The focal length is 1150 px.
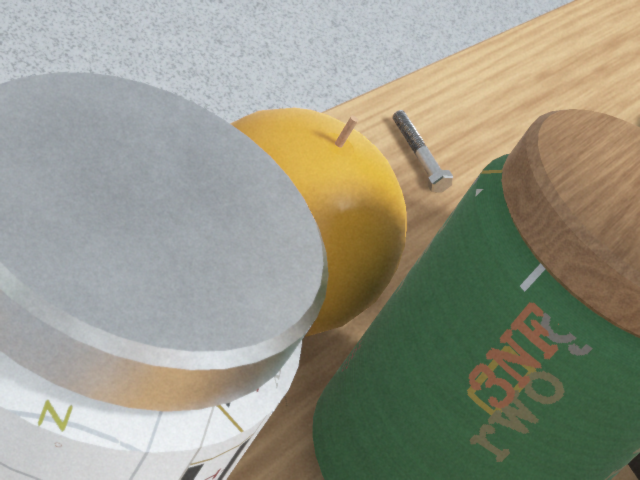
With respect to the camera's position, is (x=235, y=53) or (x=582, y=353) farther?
(x=235, y=53)

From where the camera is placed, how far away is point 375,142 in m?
0.471

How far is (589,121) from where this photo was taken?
294 millimetres

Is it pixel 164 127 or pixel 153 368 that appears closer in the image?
pixel 153 368

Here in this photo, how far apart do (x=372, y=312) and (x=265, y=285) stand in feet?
0.648

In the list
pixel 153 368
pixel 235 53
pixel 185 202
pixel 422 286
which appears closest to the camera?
pixel 153 368

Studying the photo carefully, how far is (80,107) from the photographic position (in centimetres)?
21.0

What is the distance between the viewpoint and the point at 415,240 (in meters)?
0.435

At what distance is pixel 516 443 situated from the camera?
0.919 feet

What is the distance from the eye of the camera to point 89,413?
18.4 cm

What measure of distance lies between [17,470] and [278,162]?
152 millimetres

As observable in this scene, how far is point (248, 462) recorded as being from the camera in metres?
0.322

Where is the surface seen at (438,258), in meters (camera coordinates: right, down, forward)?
(0.030, 0.005, 0.291)

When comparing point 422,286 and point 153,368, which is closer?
point 153,368

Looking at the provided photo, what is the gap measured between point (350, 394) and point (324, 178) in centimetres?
6.0

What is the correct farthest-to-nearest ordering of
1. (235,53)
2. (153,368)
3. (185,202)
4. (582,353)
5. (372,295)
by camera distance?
(235,53) > (372,295) > (582,353) > (185,202) > (153,368)

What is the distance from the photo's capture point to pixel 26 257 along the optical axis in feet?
0.584

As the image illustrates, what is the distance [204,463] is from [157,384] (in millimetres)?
26

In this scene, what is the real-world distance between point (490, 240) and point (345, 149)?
76 millimetres

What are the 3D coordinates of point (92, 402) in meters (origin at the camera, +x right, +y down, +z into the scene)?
(-0.036, 0.026, 0.184)

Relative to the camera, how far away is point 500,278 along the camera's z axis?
26.7cm

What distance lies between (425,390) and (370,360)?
2.5 centimetres

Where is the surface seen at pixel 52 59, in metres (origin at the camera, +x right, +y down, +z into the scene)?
(-0.400, -0.270, 1.722)
